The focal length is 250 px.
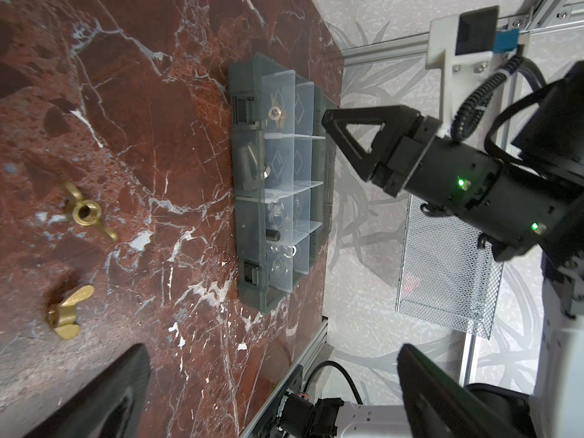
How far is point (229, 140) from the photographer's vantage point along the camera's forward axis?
0.978ft

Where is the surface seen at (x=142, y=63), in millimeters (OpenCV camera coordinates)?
(-123, -120, 192)

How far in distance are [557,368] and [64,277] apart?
1.397ft

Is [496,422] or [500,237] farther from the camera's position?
[500,237]

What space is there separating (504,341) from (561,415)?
0.444 meters

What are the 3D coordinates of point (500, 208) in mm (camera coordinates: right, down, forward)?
(168, -8, 212)

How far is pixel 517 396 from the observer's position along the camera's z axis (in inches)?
13.19

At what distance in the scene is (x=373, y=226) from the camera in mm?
718

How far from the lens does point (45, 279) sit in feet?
0.496

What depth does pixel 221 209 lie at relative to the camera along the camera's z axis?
29.8cm

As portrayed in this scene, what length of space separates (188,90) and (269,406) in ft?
1.718

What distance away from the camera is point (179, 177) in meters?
0.238

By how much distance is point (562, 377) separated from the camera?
0.248 metres

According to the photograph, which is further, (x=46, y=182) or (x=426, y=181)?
(x=426, y=181)

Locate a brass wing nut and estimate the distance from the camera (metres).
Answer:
[275,110], 0.323 metres

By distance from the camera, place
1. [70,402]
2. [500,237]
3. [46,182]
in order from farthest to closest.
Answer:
[500,237] > [46,182] > [70,402]

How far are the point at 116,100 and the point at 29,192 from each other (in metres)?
0.084

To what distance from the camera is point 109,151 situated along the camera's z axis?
177 mm
